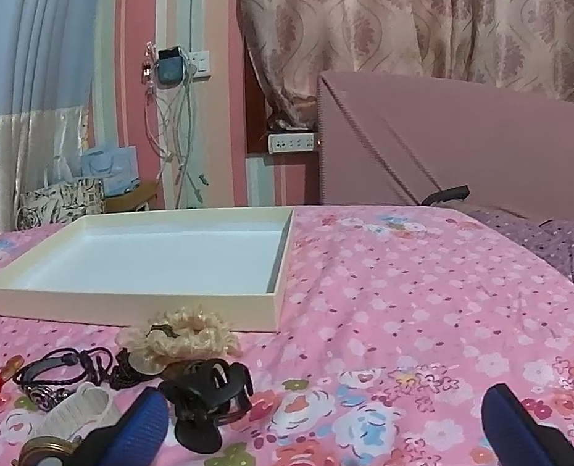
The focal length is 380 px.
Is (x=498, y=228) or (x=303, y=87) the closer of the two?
(x=498, y=228)

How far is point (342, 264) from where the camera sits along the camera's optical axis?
38.4 centimetres

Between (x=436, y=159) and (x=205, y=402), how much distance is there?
110.7 centimetres

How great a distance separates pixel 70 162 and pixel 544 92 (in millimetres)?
1731

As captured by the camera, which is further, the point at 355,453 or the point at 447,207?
the point at 447,207

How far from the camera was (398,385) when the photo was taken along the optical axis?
0.221 meters

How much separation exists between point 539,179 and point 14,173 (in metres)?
1.582

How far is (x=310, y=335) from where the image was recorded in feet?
0.914

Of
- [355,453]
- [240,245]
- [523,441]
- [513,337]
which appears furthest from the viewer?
[240,245]

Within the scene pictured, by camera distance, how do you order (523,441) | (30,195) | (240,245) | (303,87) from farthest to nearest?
1. (303,87)
2. (30,195)
3. (240,245)
4. (523,441)

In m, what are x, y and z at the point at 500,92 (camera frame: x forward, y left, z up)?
(1.110, -0.719, 0.512)

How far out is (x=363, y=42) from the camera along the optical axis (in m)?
1.114

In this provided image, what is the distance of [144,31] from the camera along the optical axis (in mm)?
1072

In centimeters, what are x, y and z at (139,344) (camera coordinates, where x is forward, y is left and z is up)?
(24.4, 10.5, -7.5)

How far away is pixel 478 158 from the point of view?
3.666ft

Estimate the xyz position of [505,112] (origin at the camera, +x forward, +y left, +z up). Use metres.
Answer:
(1.111, -0.733, 0.437)

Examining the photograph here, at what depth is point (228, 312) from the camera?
285mm

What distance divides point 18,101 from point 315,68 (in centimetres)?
86.6

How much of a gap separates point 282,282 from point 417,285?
12.8 cm

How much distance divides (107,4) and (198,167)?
0.692 m

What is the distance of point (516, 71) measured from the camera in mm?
1129

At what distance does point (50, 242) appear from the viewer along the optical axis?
1.459 feet

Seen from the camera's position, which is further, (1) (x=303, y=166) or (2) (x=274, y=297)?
(1) (x=303, y=166)
